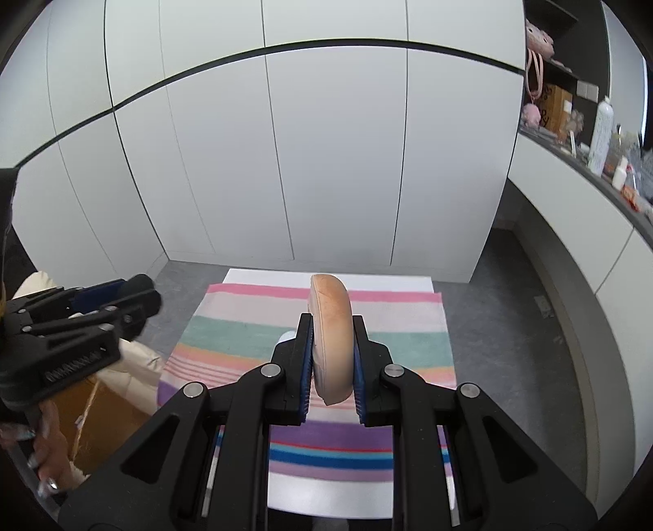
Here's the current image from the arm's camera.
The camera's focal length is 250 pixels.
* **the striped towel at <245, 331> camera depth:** 51.8 cm
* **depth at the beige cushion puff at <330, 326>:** 9.3 cm
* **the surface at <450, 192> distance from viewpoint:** 87.4 cm
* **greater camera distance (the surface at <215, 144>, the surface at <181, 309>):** the surface at <181, 309>
